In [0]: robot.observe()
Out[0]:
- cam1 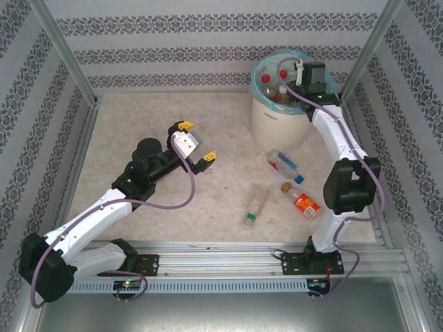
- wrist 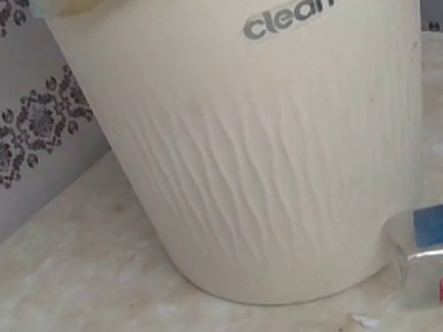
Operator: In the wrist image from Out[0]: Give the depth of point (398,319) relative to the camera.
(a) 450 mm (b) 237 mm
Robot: a
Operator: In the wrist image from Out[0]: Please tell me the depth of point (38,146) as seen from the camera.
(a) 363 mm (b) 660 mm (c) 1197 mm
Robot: b
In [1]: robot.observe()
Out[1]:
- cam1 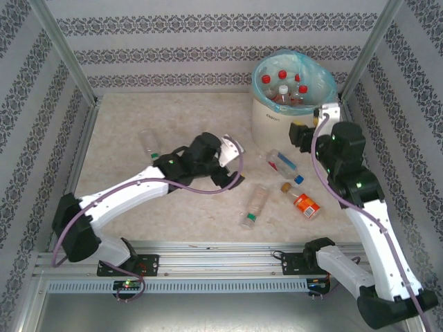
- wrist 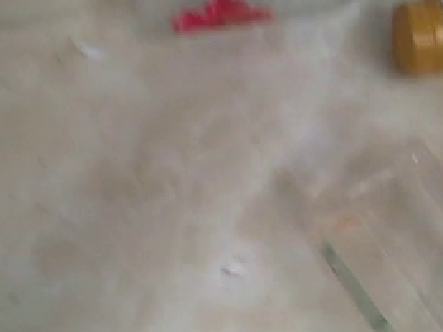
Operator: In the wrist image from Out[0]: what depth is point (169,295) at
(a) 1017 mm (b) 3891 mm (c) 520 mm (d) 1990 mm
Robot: c
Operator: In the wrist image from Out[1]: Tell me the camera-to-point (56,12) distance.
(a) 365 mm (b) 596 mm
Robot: a
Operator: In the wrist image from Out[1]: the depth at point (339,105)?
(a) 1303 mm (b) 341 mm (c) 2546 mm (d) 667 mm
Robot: b
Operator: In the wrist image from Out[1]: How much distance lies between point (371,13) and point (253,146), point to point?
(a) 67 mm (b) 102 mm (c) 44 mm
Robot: b
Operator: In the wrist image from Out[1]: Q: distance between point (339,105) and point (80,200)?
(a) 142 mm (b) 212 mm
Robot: a
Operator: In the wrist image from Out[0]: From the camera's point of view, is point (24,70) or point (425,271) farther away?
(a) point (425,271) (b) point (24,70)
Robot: b
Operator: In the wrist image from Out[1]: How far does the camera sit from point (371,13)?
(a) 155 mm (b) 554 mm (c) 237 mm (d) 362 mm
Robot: d
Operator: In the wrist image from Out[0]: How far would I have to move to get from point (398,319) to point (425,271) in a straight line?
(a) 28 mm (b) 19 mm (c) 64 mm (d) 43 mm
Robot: d
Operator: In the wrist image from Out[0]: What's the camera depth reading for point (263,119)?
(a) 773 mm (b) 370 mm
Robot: b
